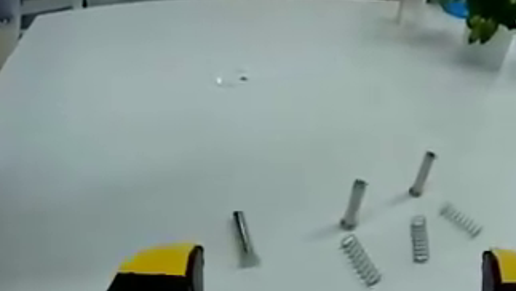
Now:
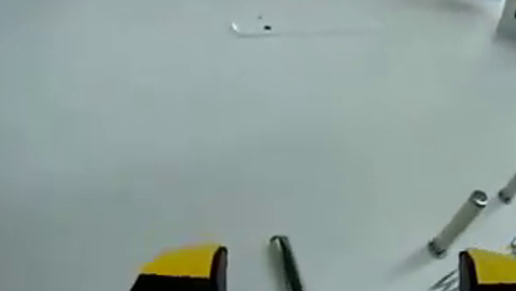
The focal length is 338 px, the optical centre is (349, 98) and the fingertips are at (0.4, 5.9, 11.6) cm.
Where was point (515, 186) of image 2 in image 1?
[420, 182]
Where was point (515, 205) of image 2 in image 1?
[423, 198]
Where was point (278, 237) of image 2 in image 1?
[236, 211]
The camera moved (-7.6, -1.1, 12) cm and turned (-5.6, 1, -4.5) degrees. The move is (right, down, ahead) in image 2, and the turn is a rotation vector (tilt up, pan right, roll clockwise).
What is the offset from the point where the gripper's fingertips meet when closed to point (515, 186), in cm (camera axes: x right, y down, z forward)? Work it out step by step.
In image 1: (420, 182)
Lens distortion: too large to triangulate
Depth by eye ≈ 26.2 cm
Right of the camera ≈ 14.5 cm
Down from the camera ≈ 7.7 cm
From the fingertips = (right, down, depth) − fingertips = (14.5, 7.7, 26.2) − (0.4, 5.9, 11.6) = (14.1, 1.8, 14.6) cm
Would closing now pinch that exact spot? no
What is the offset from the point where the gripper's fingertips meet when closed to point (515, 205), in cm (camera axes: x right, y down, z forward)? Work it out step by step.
In image 1: (423, 198)
Lens distortion: too large to triangulate
Depth by eye ≈ 27.0 cm
Right of the camera ≈ 15.1 cm
Down from the camera ≈ 9.8 cm
From the fingertips = (right, down, depth) − fingertips = (15.1, 9.8, 27.0) − (0.4, 5.9, 11.6) = (14.7, 3.9, 15.4) cm
Would closing now pinch that exact spot? no
